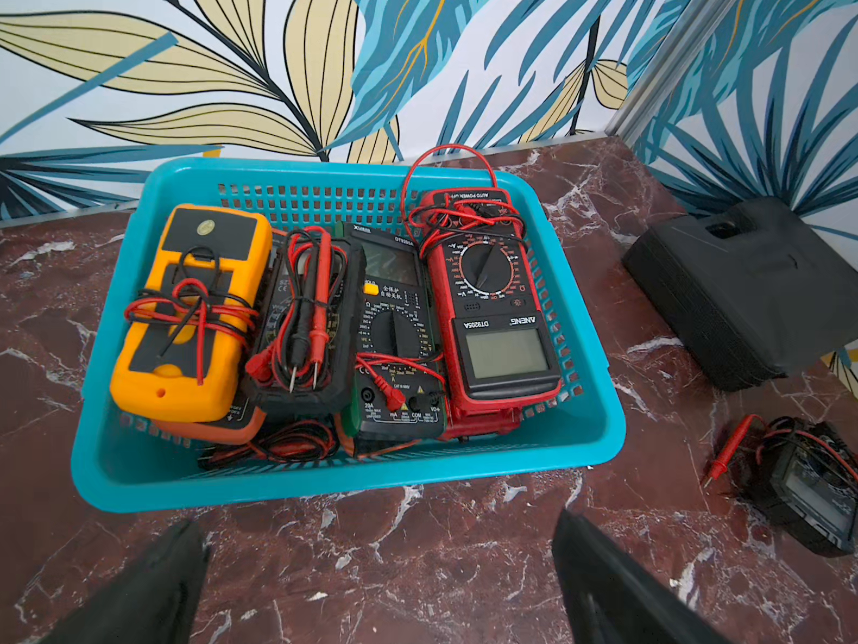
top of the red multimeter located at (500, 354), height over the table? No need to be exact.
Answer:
0.13 m
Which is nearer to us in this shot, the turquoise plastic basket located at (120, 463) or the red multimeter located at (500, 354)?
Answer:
the turquoise plastic basket
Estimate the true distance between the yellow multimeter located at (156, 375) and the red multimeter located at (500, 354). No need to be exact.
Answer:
0.24 m
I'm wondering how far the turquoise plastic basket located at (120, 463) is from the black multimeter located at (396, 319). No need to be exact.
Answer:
0.20 m
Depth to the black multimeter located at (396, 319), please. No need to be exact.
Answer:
0.29 m
